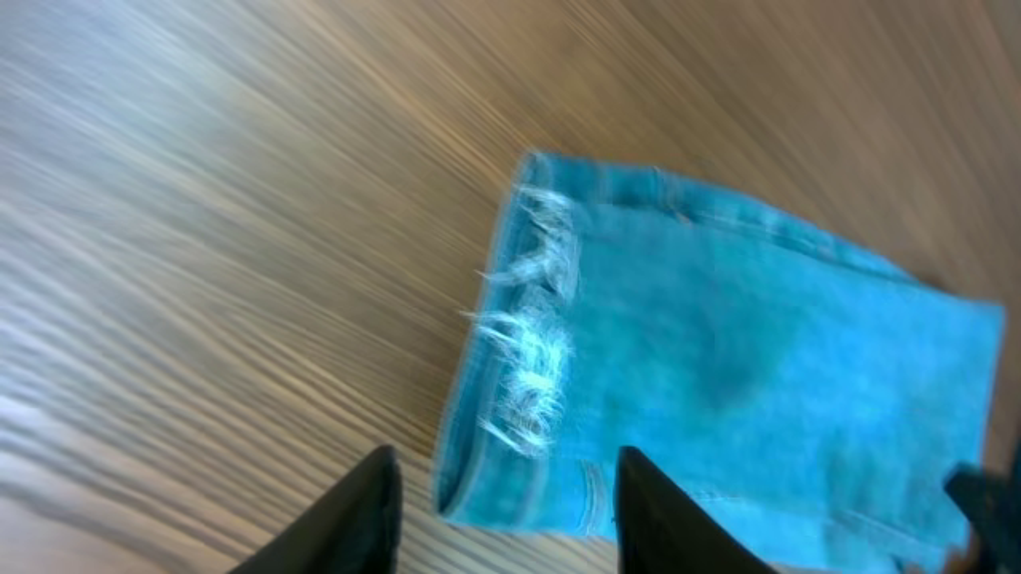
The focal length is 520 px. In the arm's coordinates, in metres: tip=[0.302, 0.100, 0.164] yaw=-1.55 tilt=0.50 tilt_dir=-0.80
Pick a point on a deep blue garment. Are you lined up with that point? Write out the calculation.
Deep blue garment: pixel (696, 334)
Where the gripper would land: (377, 313)
Error right in the picture: about 0.195 m
Error up in the picture: about -0.022 m
Picture right, in the arm's axes = (cos(yaw), sin(yaw)) = (cos(-1.55), sin(-1.55)) = (0.021, -1.000)
Picture up, in the arm's axes = (-sin(yaw), cos(yaw)) = (1.000, 0.021)
Move = error right * picture right + error up * picture up = 0.195 * (0.021, -1.000) + (-0.022) * (1.000, 0.021) = (-0.018, -0.195) m
Target = tip + move = (0.302, 0.100) + (-0.018, -0.195) = (0.284, -0.095) m
Length of the move = sqrt((-0.018)^2 + (-0.195)^2) = 0.196 m
Lined up (within 0.02 m)? 0.196 >= 0.02, so no
